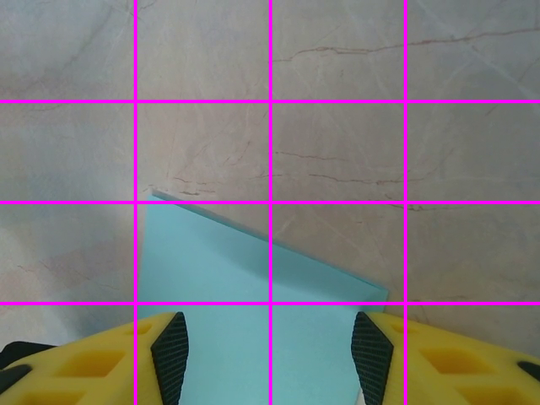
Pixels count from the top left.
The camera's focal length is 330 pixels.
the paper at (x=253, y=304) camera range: 11 cm.
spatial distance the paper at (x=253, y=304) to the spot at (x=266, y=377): 3 cm.
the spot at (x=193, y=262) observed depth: 13 cm.
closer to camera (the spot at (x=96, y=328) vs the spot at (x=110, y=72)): The spot at (x=110, y=72).
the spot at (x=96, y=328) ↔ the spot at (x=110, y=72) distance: 14 cm.
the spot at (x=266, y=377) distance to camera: 12 cm.
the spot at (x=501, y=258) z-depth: 7 cm.
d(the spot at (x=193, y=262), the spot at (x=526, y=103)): 11 cm.
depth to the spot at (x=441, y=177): 7 cm.
